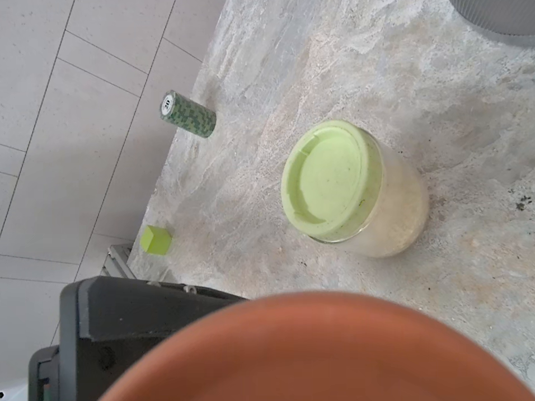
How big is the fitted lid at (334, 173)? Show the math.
True span ≈ 7.9 cm
Edge pixels: (306, 234), (356, 127)
Span in pixels = sqrt((356 - 306)^2 + (234 - 127)^2) = 118 px
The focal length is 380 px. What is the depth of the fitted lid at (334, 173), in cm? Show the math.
Distance = focal length * true span / span in pixels = 380 * 7.9 / 118 = 25.4 cm
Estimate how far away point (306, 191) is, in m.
0.289
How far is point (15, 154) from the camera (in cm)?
56.4
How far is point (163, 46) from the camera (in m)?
0.627
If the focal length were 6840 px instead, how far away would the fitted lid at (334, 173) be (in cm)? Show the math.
Distance = focal length * true span / span in pixels = 6840 * 7.9 / 118 = 457.9 cm
